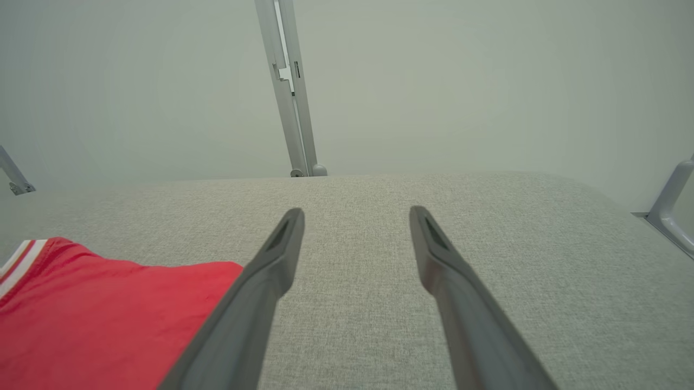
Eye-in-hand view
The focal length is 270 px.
| range to the spot at pixel [581, 238] (meters) | 0.259 |
| distance between the spot at pixel [549, 43] and the spot at pixel [268, 189] (meters) | 0.631 |
| the spot at pixel [480, 37] depth from viewpoint (meters) | 0.544 |
| nearest to cam (the spot at pixel [92, 260]|the spot at pixel [488, 66]) | spot at pixel [92, 260] |
| est. distance the spot at pixel [488, 66] to the spot at pixel [581, 238] (meters) | 0.455 |
| the spot at pixel [259, 211] depth estimate (meters) | 0.333 |
